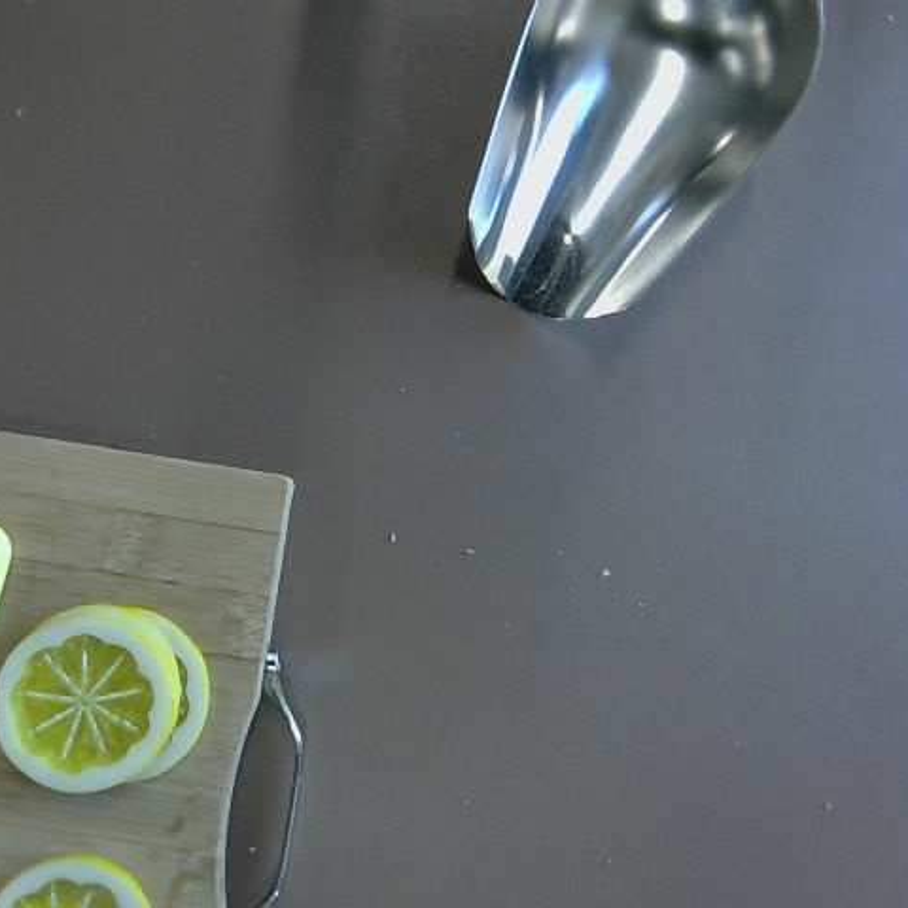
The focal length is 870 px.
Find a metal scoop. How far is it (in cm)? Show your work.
Pixel: (642, 104)
Opposite edges: (501, 100), (743, 177)
Size in pixels = √((743 - 501)² + (177 - 100)²) = 254 px
True size ≈ 9.4 cm
Depth = focal length · true size / size in pixels = 870 · 9.4 / 254 = 32.2 cm
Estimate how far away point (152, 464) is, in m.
0.306
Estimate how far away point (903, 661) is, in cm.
33.3
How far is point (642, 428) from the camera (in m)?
0.331
